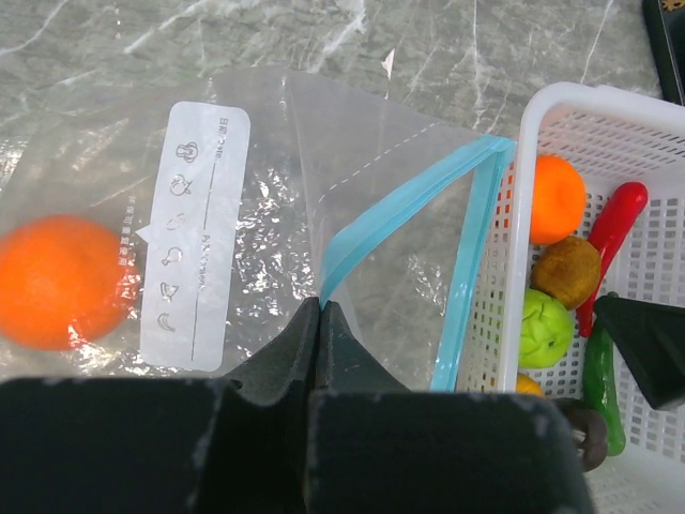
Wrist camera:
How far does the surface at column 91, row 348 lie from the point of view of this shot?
about 26.5 cm

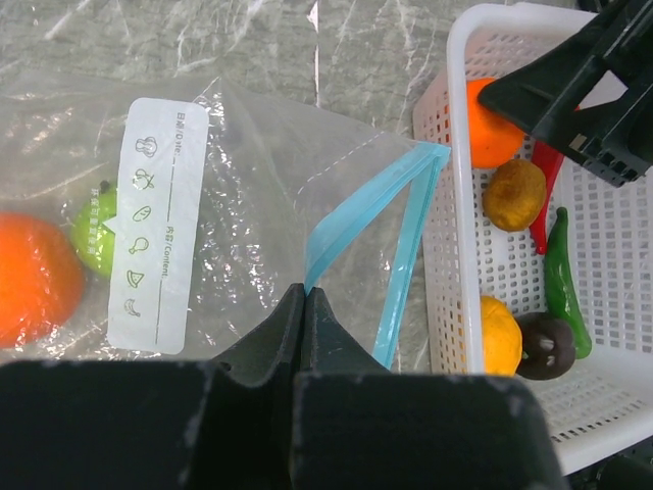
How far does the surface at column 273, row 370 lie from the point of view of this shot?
about 7.1 cm

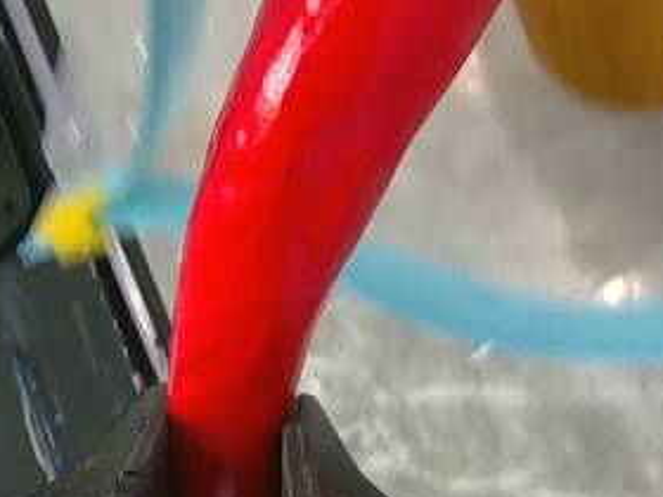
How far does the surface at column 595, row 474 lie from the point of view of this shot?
about 26.3 cm

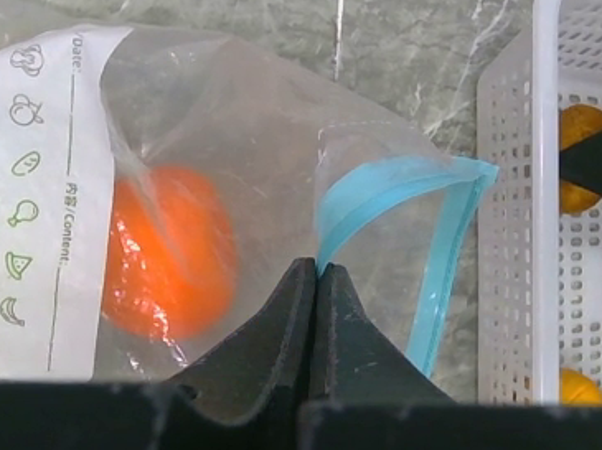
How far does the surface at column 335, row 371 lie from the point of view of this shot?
about 8.5 cm

